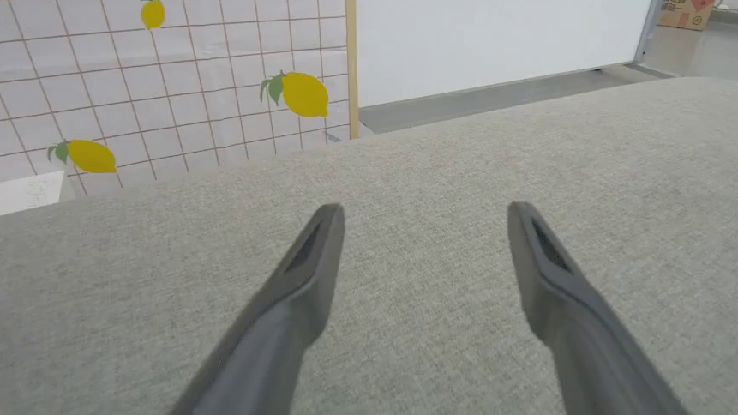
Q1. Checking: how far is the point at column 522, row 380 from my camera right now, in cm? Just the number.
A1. 12.2

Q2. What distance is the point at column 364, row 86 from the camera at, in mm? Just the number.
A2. 899

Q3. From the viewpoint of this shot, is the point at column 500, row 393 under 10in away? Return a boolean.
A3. True

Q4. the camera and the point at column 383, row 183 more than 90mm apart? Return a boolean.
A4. True

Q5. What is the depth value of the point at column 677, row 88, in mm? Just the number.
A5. 402

